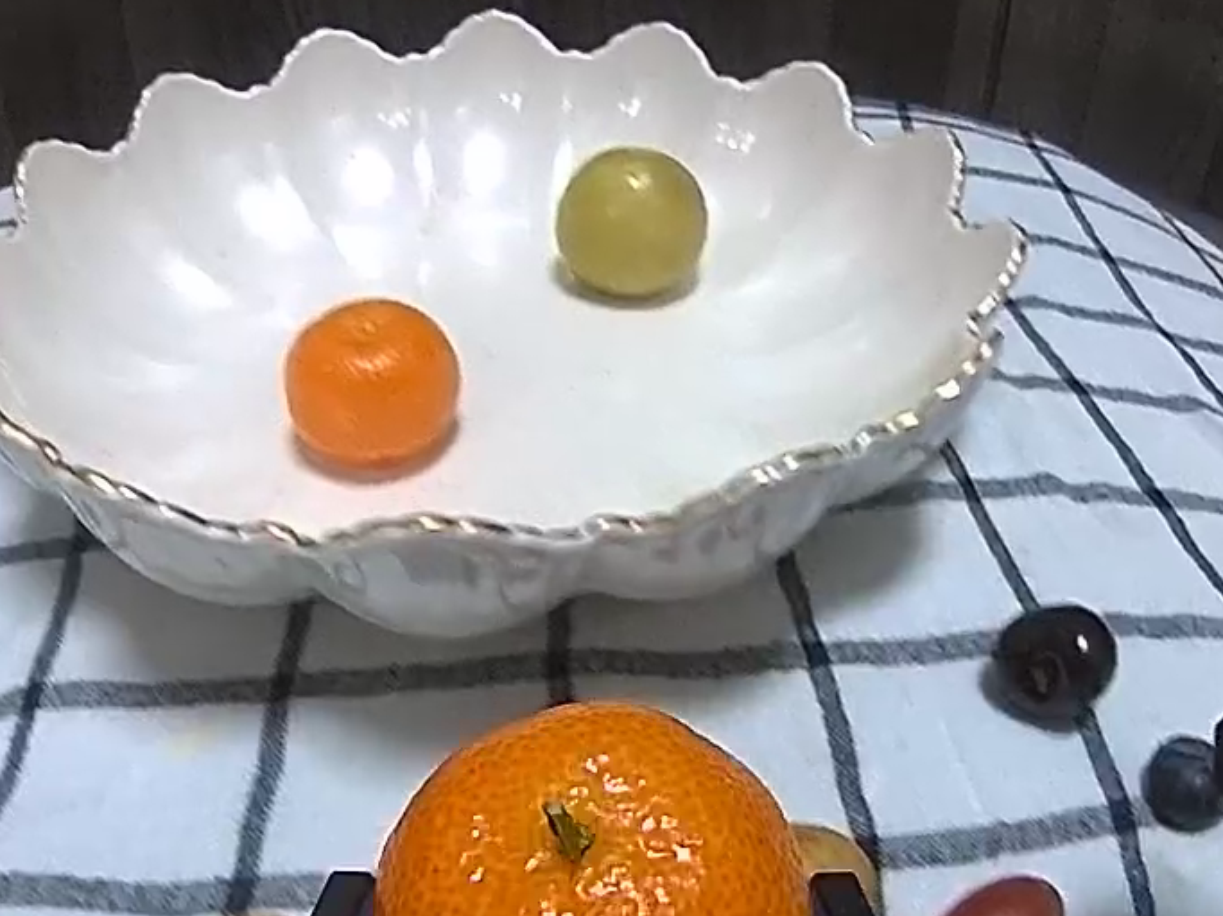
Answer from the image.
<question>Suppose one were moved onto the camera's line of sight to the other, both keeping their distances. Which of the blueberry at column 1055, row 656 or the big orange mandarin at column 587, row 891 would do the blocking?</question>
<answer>the big orange mandarin</answer>
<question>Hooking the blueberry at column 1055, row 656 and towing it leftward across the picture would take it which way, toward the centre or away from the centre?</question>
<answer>toward the centre</answer>
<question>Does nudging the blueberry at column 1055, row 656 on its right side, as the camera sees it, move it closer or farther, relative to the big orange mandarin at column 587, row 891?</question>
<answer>closer</answer>
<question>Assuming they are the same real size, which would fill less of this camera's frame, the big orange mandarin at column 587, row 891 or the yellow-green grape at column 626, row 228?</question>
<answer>the yellow-green grape</answer>
